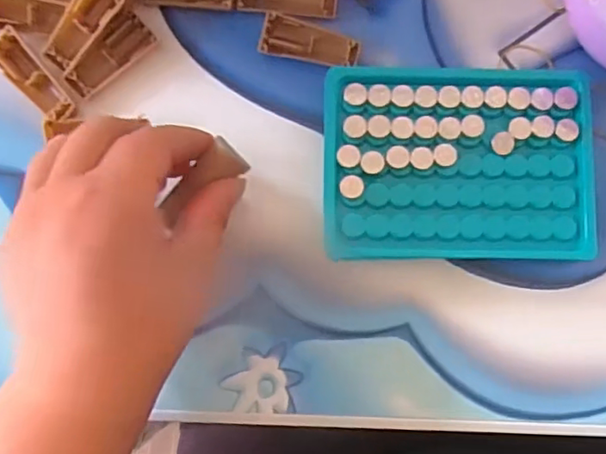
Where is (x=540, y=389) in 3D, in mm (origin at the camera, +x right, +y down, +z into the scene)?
(122, 84, 284)

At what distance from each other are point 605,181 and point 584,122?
0.132ft

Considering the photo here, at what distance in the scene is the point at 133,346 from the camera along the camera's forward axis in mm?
229

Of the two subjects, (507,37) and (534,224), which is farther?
(507,37)

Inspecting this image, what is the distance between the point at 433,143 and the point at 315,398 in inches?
5.48

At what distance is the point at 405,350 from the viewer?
0.286 metres

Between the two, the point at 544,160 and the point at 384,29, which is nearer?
the point at 544,160

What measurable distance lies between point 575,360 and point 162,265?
209 mm

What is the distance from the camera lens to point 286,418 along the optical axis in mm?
287

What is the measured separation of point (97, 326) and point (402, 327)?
143 millimetres

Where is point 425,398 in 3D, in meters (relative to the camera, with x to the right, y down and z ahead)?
(0.062, 0.086, 0.284)

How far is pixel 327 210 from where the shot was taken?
0.279 meters

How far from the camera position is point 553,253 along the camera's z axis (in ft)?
0.900

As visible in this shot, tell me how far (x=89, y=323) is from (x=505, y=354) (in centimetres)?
19.5

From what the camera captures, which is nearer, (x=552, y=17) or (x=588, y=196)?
(x=588, y=196)

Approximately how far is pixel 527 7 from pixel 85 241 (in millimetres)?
250

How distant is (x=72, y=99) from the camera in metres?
0.306

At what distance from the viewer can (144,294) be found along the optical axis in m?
0.230

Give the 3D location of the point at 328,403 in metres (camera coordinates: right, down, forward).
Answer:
(0.013, 0.088, 0.287)

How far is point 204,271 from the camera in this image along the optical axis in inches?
9.88

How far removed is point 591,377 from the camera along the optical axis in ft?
0.927
